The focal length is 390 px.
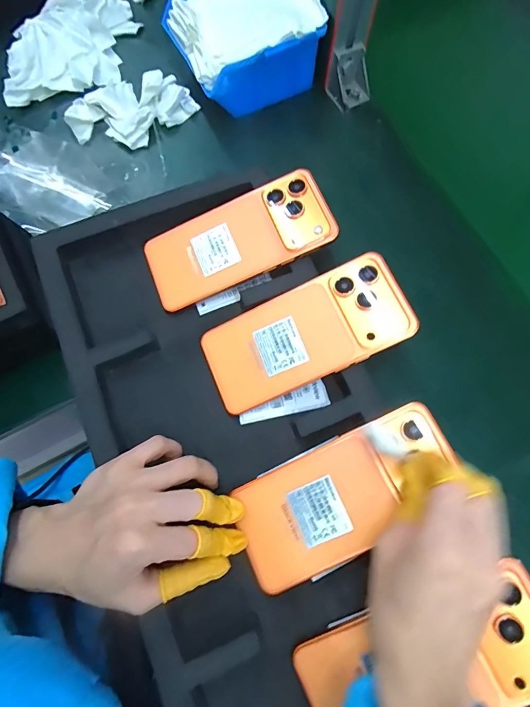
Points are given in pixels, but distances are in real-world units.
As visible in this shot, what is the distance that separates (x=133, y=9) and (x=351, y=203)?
0.359 m

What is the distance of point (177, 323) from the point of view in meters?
0.343

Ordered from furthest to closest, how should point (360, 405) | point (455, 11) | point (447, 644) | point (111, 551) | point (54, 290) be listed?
1. point (455, 11)
2. point (54, 290)
3. point (360, 405)
4. point (111, 551)
5. point (447, 644)

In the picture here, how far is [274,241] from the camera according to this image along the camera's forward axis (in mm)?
331

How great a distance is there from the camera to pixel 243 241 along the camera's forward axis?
0.337 metres

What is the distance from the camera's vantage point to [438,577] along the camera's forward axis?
7.92 inches

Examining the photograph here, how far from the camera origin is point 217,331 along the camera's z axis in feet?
1.089

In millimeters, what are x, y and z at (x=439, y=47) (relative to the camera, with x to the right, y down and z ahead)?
(240, -420, 533)

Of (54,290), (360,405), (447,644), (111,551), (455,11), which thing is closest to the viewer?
(447,644)

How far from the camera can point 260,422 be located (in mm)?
320

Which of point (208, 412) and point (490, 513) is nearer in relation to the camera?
point (490, 513)

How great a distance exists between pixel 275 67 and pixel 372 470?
0.386 meters

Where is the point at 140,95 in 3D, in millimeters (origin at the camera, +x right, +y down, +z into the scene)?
(-134, -276, 416)

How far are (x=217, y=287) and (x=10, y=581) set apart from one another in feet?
0.829

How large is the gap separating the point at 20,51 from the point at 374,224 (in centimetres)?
44.2

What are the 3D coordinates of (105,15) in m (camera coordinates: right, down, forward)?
(-0.182, -0.385, 0.443)

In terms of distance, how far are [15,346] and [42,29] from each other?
0.358m

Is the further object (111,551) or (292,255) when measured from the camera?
(292,255)

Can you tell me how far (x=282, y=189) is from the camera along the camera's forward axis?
0.340 m

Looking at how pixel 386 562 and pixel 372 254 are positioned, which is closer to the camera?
pixel 386 562

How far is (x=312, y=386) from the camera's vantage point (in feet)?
1.076

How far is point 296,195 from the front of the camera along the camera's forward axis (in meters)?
0.337

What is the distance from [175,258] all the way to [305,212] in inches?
4.75
